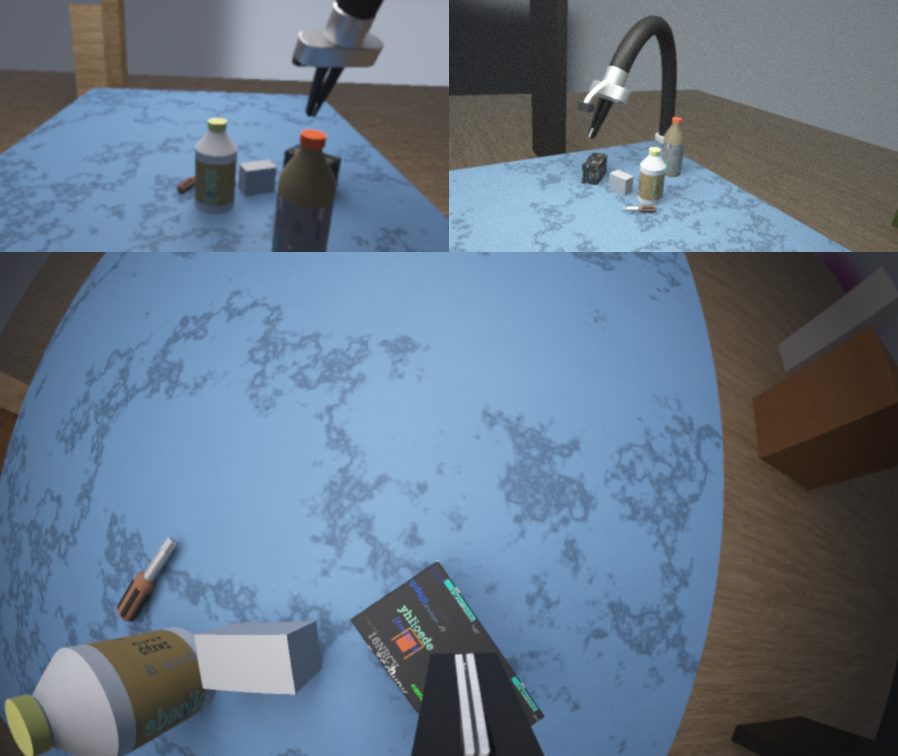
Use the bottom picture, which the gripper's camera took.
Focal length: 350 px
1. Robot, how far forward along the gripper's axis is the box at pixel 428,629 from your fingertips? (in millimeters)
Approx. 66mm.
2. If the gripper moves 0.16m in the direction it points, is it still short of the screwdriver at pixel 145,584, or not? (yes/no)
No.
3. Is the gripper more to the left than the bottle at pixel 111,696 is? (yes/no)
No.
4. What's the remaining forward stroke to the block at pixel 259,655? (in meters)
Approx. 0.068m.
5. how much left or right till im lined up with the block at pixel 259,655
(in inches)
3.7in left.
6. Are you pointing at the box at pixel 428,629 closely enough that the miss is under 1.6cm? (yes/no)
No.
